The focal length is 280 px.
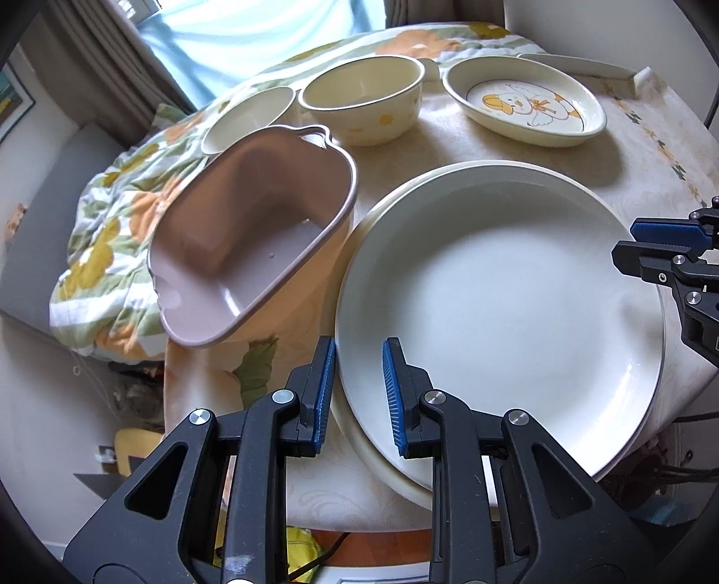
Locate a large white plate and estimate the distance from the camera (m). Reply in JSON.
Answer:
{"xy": [499, 305], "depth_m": 0.137}

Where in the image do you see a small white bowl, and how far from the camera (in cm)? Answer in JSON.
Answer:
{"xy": [245, 119], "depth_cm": 26.1}

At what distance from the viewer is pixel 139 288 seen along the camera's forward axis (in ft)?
1.748

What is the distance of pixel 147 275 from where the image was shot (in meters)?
0.546

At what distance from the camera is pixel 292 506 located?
0.119 m

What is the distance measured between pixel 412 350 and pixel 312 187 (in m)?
0.134

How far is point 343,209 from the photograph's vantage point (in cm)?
12.3

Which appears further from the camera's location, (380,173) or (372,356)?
(380,173)

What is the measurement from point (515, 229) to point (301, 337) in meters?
0.149

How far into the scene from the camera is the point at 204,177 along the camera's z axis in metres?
0.189

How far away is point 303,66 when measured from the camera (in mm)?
783

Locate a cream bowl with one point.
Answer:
(361, 101)

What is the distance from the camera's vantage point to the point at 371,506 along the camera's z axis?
0.368ft

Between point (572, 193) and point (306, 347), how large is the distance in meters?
0.189

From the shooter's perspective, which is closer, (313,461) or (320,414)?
(320,414)

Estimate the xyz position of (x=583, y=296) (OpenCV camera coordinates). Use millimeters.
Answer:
(127, 12, 121)

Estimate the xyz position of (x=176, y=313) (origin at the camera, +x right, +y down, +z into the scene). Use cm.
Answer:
(-11.4, 2.4, 14.2)

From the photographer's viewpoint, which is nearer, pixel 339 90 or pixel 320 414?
pixel 320 414

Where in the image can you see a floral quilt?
(112, 224)

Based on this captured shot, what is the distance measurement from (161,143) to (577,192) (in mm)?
1293

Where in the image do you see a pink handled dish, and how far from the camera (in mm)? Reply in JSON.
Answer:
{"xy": [251, 251], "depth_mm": 212}

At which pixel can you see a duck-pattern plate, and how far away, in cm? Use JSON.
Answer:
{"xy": [525, 105], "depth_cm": 21.1}

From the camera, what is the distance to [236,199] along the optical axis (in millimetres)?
211
